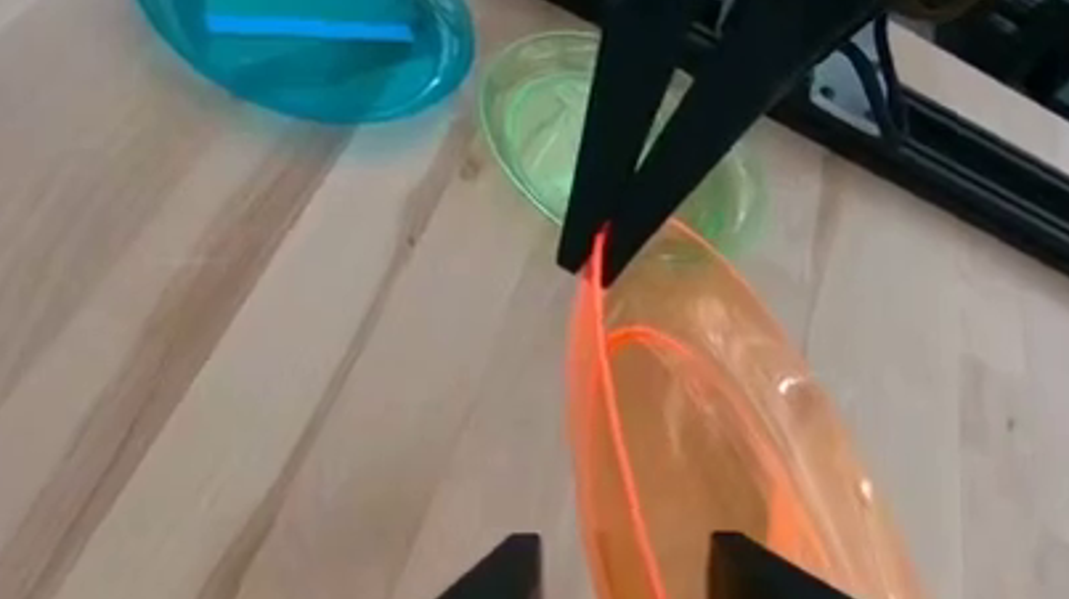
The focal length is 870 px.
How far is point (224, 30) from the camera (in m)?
0.381
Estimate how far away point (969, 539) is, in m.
0.393
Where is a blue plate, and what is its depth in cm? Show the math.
Pixel: (316, 19)
Endpoints: (157, 30), (470, 30)
Apparent span = 470 − 157 = 313 px
True span ≈ 14.7 cm
Depth = focal length × true span ÷ apparent span = 870 × 14.7 ÷ 313 = 40.9 cm
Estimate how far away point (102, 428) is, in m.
0.280
